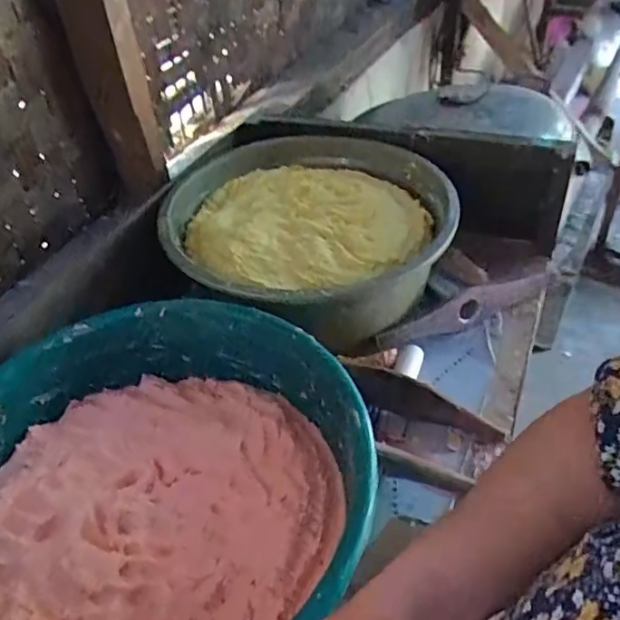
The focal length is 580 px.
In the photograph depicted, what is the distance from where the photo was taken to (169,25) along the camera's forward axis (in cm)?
101.0

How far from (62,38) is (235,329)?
1.573 feet

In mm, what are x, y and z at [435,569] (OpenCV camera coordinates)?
(71, 146, 326)

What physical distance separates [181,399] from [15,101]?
1.518ft

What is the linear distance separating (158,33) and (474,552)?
0.956 m

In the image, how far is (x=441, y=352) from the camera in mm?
809

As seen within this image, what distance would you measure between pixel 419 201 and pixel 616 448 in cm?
60.3

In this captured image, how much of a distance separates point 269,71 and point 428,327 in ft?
3.157

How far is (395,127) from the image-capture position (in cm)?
95.3

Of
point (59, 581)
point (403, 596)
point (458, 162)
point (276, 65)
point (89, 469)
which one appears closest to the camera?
point (403, 596)

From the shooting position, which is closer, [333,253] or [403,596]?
[403,596]

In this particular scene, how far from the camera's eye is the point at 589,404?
360mm

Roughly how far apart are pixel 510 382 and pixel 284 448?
0.338 meters

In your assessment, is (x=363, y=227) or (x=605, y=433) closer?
(x=605, y=433)

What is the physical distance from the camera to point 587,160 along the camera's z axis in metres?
1.417

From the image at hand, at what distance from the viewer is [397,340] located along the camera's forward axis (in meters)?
0.793

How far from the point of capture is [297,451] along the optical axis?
0.612 metres

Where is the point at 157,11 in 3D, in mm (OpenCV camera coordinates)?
(-253, -495, 959)

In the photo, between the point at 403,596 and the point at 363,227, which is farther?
the point at 363,227

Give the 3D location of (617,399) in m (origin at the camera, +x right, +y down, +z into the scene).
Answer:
(0.180, 0.052, 0.340)

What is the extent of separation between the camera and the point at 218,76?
3.900 ft

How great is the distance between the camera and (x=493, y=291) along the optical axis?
32.90 inches

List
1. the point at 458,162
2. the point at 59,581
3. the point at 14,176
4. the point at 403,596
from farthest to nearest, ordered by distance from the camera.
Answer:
1. the point at 458,162
2. the point at 14,176
3. the point at 59,581
4. the point at 403,596
